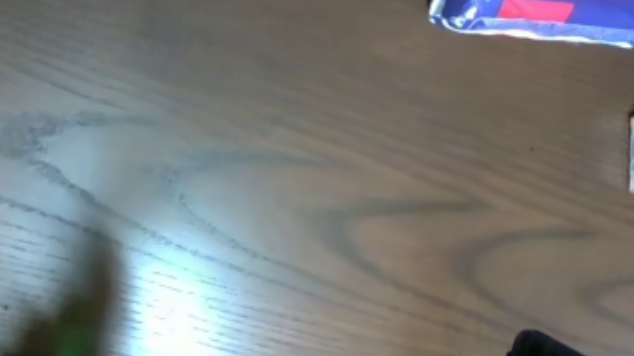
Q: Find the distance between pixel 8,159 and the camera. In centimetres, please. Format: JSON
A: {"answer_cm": 33}
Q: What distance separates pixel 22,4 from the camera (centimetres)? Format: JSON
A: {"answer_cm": 31}
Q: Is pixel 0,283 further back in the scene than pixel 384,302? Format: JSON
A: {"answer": false}
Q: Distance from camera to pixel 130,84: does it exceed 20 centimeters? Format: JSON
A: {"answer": true}
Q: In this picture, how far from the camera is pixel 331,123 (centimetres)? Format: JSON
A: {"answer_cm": 37}
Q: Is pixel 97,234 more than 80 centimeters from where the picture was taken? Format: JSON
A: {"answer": false}
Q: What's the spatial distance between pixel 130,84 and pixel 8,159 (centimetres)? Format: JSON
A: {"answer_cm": 9}
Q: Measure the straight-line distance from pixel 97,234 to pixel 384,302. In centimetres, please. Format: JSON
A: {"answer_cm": 20}
